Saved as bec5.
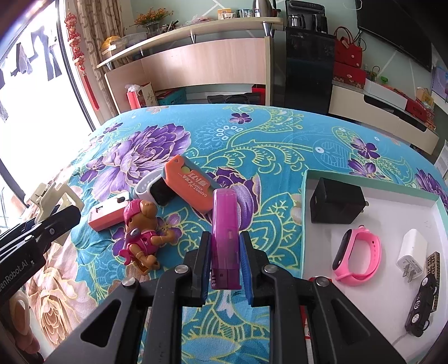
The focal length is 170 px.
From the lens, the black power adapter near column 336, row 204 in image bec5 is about 5.2 inches away.
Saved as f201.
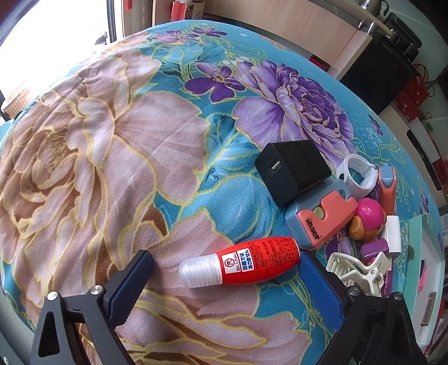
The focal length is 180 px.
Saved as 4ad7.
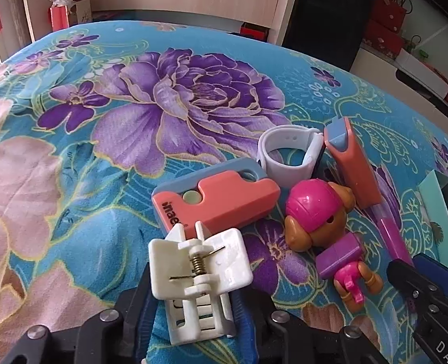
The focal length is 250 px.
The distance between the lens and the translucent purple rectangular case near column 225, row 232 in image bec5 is 4.6 inches.
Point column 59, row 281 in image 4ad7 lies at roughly 4.0 inches from the camera.
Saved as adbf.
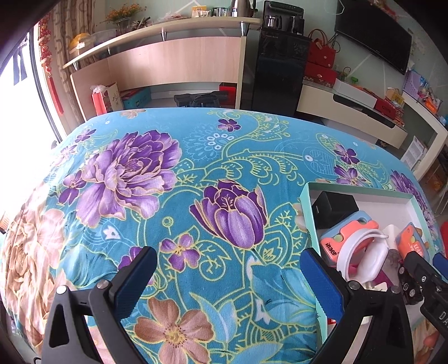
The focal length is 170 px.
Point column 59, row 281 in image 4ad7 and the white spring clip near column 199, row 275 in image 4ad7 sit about 3.1 inches from each other.
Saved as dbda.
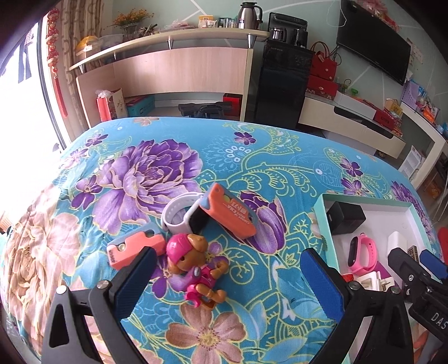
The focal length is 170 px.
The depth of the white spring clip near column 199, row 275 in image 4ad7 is 3.5 inches.
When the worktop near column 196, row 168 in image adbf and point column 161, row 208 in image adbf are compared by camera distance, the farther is the worktop near column 196, row 168 in image adbf.
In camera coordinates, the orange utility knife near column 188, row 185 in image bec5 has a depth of 6.9 inches.
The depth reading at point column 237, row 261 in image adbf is 6.6 inches.
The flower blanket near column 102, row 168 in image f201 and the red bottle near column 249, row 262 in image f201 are 4.9 inches apart.
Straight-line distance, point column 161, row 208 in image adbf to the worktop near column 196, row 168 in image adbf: 3.1 inches.
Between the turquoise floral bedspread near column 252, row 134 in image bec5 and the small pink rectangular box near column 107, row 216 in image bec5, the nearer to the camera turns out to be the small pink rectangular box.
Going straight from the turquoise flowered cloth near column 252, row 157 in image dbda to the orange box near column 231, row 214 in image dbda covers 5.9 inches.
